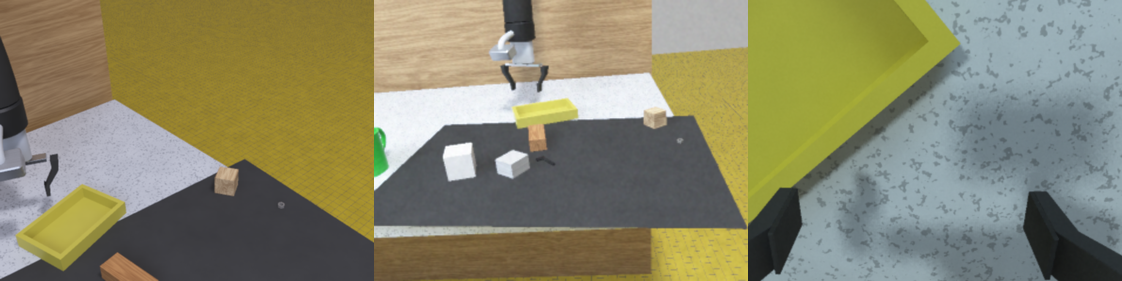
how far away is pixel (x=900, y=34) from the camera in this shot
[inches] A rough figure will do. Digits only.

5

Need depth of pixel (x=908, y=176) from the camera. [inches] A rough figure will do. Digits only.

7

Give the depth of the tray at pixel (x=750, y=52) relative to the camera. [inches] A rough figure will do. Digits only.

5

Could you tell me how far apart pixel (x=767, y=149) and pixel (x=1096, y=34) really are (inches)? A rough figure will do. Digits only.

6

